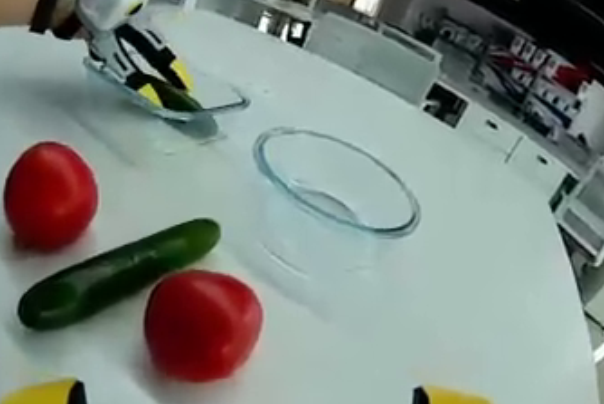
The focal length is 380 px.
<question>If my eyes are on the red tomato @ [203, 314] and I'm where the camera is, should I glance right or left to spot the cucumber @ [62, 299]? Format: JSON</question>
<answer>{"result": "left"}</answer>
<question>Scanning the image from left to right, is the cucumber passed before the red tomato @ [203, 314]? Format: JSON</question>
<answer>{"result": "yes"}</answer>
